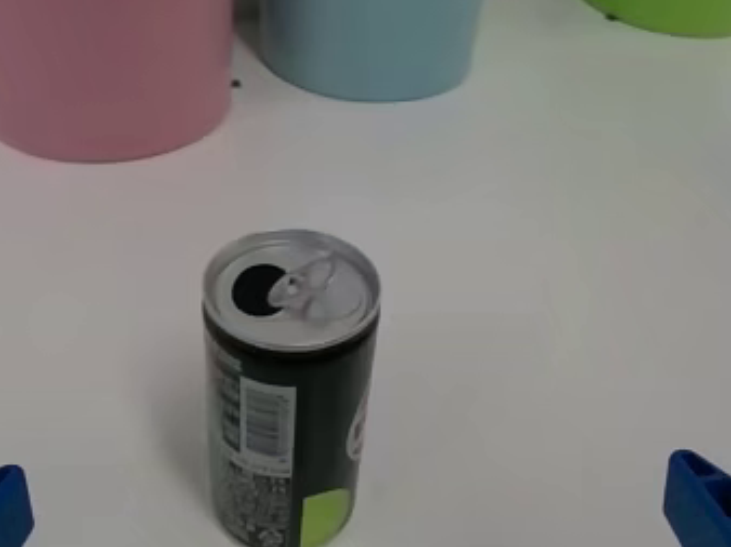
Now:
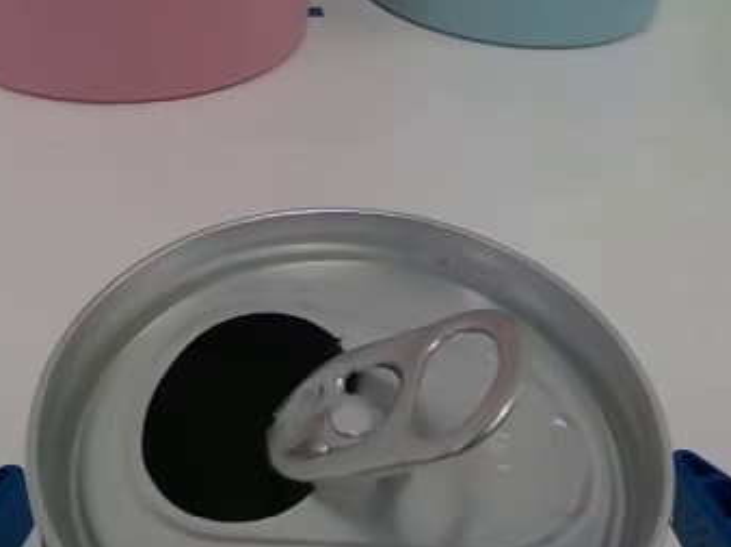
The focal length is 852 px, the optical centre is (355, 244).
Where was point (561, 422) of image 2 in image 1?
[350, 281]
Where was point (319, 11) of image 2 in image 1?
[237, 83]
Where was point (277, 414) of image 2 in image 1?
[271, 290]
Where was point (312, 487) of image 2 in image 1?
[282, 307]
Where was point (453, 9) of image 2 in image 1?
[329, 79]
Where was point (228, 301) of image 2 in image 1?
[249, 260]
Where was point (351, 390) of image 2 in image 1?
[291, 283]
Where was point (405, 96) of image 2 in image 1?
[301, 143]
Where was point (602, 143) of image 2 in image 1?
[427, 166]
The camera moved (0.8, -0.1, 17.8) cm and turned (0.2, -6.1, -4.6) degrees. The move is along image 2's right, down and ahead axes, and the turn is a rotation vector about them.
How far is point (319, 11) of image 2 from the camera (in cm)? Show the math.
In image 1: (237, 83)
Lens distortion: small
With the camera's turn undone = (237, 83) rotated by (-0.2, 6.1, 4.6) degrees = (341, 82)
Parallax in y = 82 - 11 = 71 px
Pixels from centre = 82 - 244 = -162 px
Depth = (focal length * move down - pixels from centre * move ahead) / parallax = (852 * (-0.1) - (-162) * 17.8) / 71 = (-85.2 - (-2883.6)) / 71 = 2798.4 / 71 = 39.4 cm
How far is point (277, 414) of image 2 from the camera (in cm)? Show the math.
In image 1: (271, 290)
Lens distortion: small
With the camera's turn undone = (271, 290) rotated by (-0.2, 6.1, 4.6) degrees = (358, 290)
Parallax in y = 290 - 414 = -124 px
Pixels from centre = 290 - 244 = 46 px
Depth = (focal length * move down - pixels from centre * move ahead) / parallax = (852 * (-0.1) - 46 * 17.8) / (-124) = (-85.2 - 818.8) / (-124) = -904 / (-124) = 7.3 cm
